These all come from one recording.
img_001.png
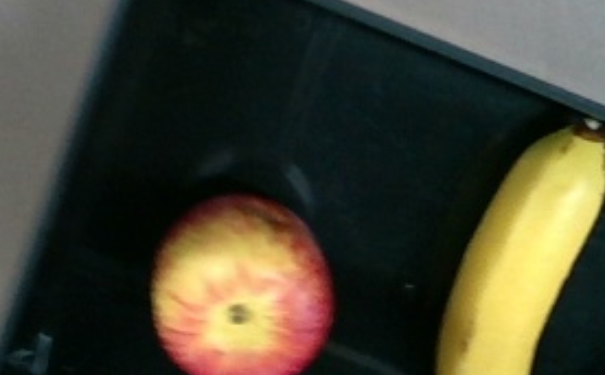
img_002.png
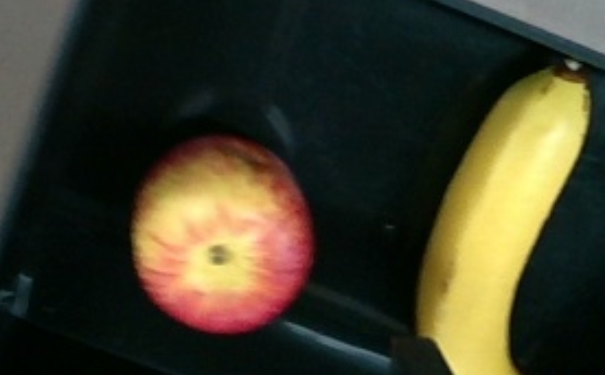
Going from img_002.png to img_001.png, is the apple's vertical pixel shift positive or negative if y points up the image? Negative
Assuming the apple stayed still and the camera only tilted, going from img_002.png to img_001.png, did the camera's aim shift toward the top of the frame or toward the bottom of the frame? Toward the top of the frame
